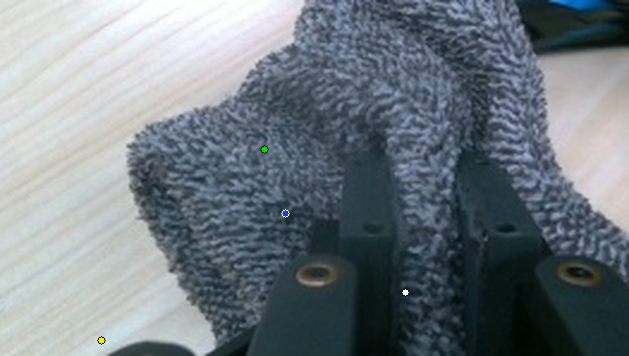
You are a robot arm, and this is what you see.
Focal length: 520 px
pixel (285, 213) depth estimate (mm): 86
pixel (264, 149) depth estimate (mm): 91
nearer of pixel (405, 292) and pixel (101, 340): pixel (405, 292)
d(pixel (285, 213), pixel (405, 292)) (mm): 23
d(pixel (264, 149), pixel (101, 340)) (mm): 94
